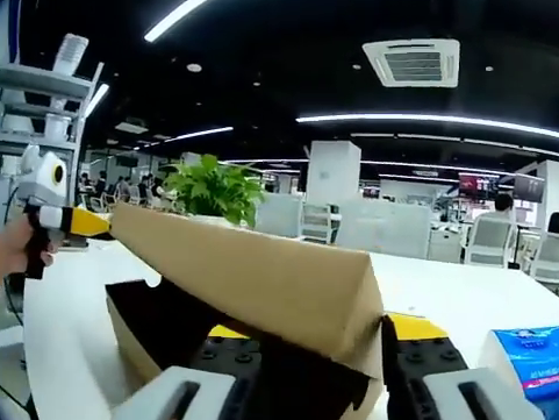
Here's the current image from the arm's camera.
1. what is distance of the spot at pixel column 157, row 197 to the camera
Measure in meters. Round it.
~5.1 metres.
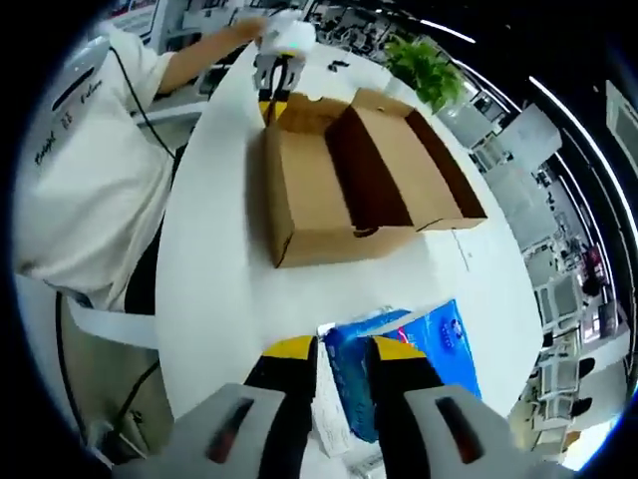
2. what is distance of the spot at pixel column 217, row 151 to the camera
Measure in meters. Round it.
~0.3 metres.
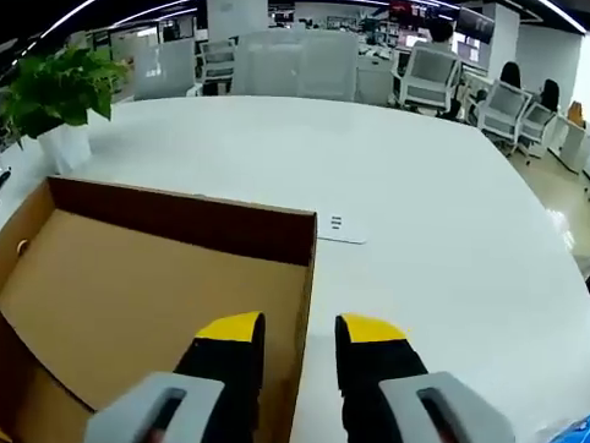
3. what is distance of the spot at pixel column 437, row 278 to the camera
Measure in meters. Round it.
~0.3 metres.
